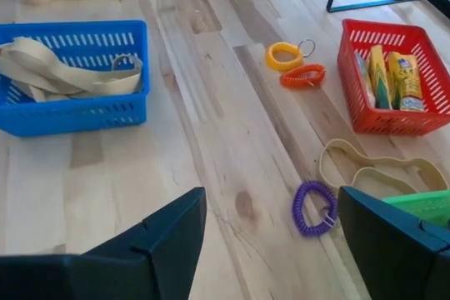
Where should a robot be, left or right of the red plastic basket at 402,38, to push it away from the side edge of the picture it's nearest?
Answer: right
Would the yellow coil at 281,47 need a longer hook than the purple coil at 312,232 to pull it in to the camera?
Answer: yes
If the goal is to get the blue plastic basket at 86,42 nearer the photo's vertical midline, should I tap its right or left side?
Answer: left
